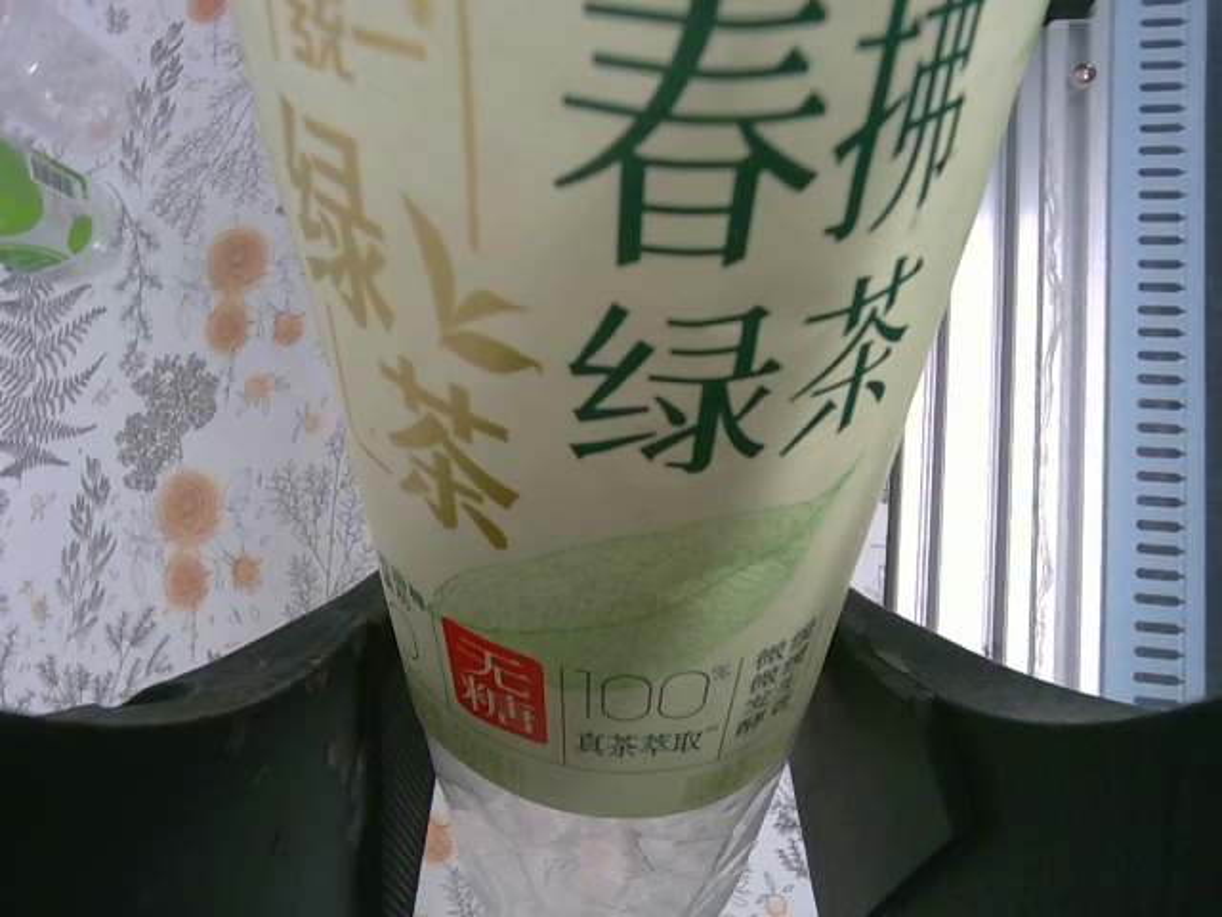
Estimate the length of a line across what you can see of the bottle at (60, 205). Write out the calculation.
Real size ≈ 6.8 cm
Opposite edges: (60, 161), (60, 279)
Size in the image = 279 − 161 = 118 px
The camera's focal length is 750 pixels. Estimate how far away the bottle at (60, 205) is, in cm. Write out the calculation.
Distance from the camera = focal length × real size / size in the image = 750 × 6.8 / 118 = 43.2 cm
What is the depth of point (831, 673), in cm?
10.2
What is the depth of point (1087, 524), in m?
0.338
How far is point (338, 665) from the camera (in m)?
0.084
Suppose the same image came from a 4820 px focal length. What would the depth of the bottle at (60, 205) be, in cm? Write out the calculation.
Distance from the camera = focal length × real size / size in the image = 4820 × 6.8 / 118 = 277.8 cm
